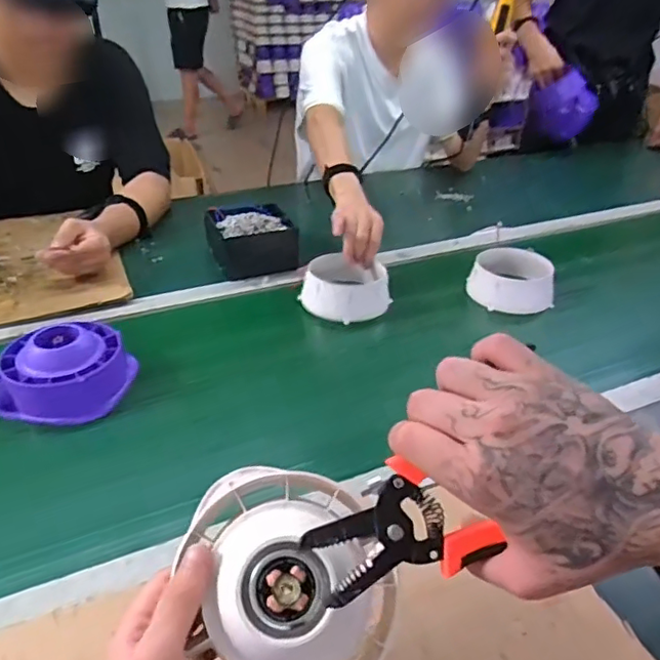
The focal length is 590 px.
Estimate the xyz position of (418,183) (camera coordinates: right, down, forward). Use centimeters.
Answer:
(21.1, -34.8, 139.7)

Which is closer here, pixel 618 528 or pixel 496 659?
pixel 618 528

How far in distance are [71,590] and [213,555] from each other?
0.199 m

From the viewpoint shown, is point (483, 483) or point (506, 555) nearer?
point (483, 483)

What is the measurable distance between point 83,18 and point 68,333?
570 mm

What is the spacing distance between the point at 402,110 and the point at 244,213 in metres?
0.531

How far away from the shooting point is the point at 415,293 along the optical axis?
915mm

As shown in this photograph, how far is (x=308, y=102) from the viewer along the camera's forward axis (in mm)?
1121

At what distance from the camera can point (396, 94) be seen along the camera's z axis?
1262 millimetres

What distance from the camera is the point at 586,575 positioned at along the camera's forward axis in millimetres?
274

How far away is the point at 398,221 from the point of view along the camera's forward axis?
4.730 feet

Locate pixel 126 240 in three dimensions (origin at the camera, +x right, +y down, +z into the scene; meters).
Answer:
(-0.336, -0.148, 0.968)

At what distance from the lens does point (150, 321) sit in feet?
2.661

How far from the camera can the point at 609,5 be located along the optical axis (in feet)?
4.665

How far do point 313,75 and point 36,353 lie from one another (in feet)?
2.554

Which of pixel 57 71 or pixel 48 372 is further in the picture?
pixel 57 71

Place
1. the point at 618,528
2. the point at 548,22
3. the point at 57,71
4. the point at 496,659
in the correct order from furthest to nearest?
the point at 548,22
the point at 57,71
the point at 496,659
the point at 618,528

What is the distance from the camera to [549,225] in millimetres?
1102

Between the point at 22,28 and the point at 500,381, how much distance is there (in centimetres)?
97.2

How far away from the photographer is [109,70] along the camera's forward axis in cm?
102.9

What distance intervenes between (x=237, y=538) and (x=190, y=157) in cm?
255.7

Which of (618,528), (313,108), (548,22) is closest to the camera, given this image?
(618,528)

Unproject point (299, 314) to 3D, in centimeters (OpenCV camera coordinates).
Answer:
(-4.4, -2.3, 85.4)
